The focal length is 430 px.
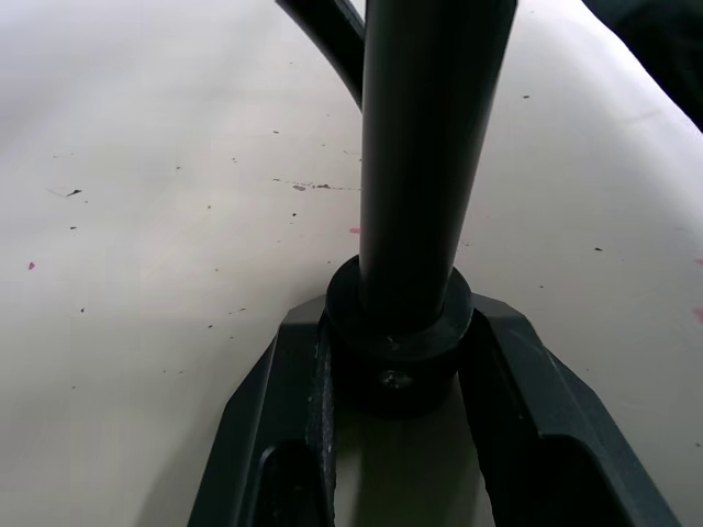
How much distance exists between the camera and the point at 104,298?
11.1 cm

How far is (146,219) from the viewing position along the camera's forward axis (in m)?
0.133

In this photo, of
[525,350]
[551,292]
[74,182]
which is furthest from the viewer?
[74,182]

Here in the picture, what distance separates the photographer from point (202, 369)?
3.81 inches

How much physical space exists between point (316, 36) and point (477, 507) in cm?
8.6

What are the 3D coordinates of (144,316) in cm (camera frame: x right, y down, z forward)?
(-5.1, 1.3, 10.7)

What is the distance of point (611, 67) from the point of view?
0.739 feet

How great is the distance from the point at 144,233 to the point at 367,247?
87 millimetres

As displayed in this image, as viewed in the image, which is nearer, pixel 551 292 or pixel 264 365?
pixel 264 365

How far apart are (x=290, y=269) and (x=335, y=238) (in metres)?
0.017

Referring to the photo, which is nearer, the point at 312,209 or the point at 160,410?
the point at 160,410

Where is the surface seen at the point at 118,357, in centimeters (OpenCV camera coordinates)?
(-5.3, 2.1, 9.9)

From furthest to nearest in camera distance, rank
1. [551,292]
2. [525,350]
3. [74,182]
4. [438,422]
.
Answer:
1. [74,182]
2. [551,292]
3. [438,422]
4. [525,350]

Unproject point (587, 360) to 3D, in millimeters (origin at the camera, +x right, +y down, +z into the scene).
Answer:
(53, 22, 98)

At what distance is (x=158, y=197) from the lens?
0.460 feet

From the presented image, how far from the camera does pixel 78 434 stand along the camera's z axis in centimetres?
8.7

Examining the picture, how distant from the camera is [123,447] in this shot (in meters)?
0.086

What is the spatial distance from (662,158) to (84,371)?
200 millimetres

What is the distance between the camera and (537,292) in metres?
0.113

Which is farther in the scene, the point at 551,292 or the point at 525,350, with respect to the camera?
the point at 551,292

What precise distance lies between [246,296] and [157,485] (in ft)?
0.149

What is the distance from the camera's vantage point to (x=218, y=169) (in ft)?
0.493

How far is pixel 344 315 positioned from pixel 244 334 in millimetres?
35
